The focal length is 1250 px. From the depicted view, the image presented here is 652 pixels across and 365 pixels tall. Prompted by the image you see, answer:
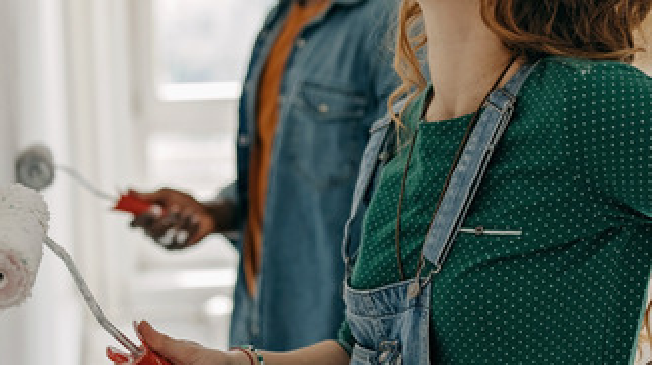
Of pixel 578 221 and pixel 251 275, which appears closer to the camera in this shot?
pixel 578 221

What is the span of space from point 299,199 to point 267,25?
15.6 inches

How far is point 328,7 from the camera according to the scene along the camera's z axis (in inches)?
70.1

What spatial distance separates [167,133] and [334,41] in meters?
2.10

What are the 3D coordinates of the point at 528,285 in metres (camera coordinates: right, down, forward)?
(0.16, 0.08, 1.01)

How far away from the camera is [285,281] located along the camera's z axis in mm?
1792

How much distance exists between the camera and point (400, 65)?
1.39 metres

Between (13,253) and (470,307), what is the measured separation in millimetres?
377

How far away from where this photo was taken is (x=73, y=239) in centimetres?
346

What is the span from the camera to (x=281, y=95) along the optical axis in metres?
1.81

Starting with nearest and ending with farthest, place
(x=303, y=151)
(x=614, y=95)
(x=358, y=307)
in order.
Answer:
(x=614, y=95) < (x=358, y=307) < (x=303, y=151)

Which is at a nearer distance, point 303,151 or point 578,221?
point 578,221

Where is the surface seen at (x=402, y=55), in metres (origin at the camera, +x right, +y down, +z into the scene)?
(0.08, -0.14, 1.35)

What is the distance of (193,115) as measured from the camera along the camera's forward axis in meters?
3.78

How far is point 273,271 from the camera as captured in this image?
180 centimetres

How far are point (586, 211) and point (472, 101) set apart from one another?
162 mm

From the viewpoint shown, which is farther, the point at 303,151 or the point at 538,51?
the point at 303,151

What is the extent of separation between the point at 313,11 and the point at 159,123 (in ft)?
6.26

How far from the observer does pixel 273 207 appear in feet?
5.83

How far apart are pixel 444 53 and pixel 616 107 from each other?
0.70ft

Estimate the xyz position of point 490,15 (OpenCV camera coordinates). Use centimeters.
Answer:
(14, -14, 106)

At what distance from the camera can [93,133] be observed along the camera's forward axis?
351 centimetres

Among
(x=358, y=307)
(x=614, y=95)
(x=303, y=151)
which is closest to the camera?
(x=614, y=95)
